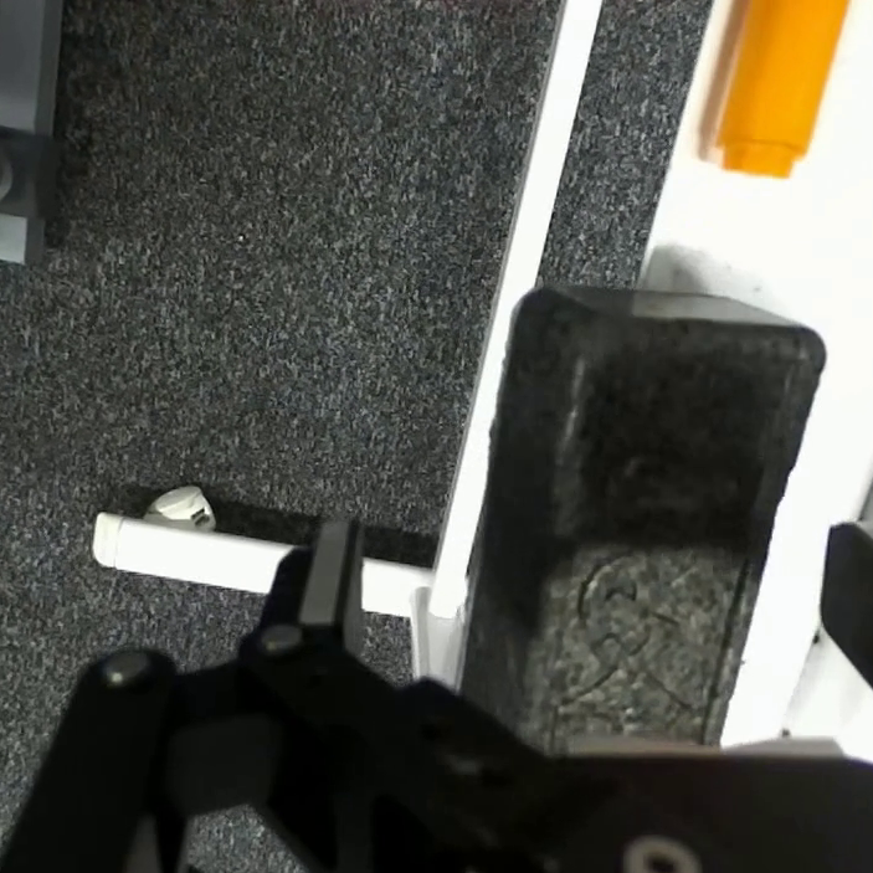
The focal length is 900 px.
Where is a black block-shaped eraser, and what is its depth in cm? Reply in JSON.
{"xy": [633, 497], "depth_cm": 16.1}
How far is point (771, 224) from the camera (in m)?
0.184
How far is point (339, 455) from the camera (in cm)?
93.6
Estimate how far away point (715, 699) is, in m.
0.181
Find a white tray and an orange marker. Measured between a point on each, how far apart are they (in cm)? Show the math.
White tray: at (734, 247), depth ~ 18.5 cm
Orange marker: at (776, 88), depth ~ 16.7 cm
Difference in the image plane ~ 2.5 cm
Depth difference = 18.5 - 16.7 = 1.8 cm
Total distance = sqrt(difference in the image plane**2 + depth difference**2) = sqrt(2.5**2 + 1.8**2) = 3.1 cm
